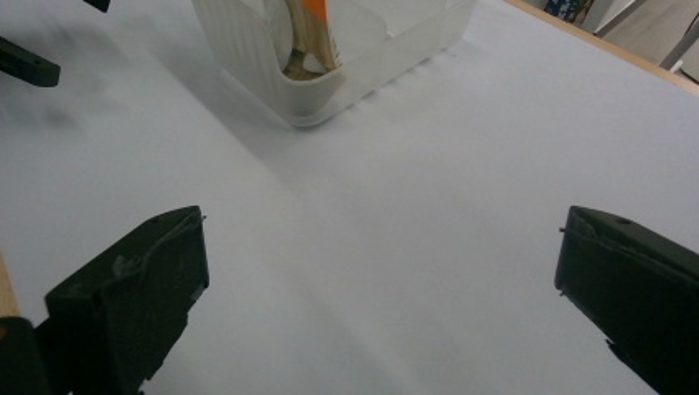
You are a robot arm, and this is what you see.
So how far is point (177,185) from point (365,203) in centimetres?
13 centimeters
Which one is closer to the lens, point (205,176) or point (595,38), in this image?
Point (205,176)
How far off is point (414,270) from whoever took this picture in centimetres?
21 centimeters
